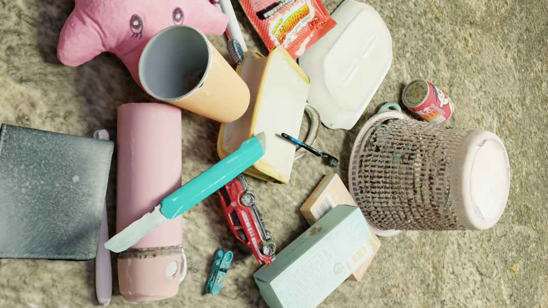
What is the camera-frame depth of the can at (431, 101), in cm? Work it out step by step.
Opposite edges: (405, 87), (450, 116)
Physical span across the line of sight ≈ 10.7 cm
Span in pixels = √((450 - 405)² + (116 - 87)²) = 54 px
Focal length ≈ 450 px
Distance = focal length · physical span / span in pixels = 450 · 10.7 / 54 = 89.2 cm
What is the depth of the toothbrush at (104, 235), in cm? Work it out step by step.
Opposite edges: (100, 130), (104, 305)
Physical span across the line of sight ≈ 18.0 cm
Span in pixels = √((104 - 100)² + (305 - 130)²) = 175 px
Distance = focal length · physical span / span in pixels = 450 · 18.0 / 175 = 46.3 cm
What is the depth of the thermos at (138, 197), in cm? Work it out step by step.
Opposite edges: (148, 103), (153, 301)
Physical span across the line of sight ≈ 21.2 cm
Span in pixels = √((153 - 148)² + (301 - 103)²) = 198 px
Distance = focal length · physical span / span in pixels = 450 · 21.2 / 198 = 48.2 cm
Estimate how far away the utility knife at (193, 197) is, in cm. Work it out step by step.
Opposite edges: (110, 250), (265, 141)
Physical span across the line of sight ≈ 19.6 cm
Span in pixels = √((265 - 110)² + (250 - 141)²) = 189 px
Distance = focal length · physical span / span in pixels = 450 · 19.6 / 189 = 46.7 cm
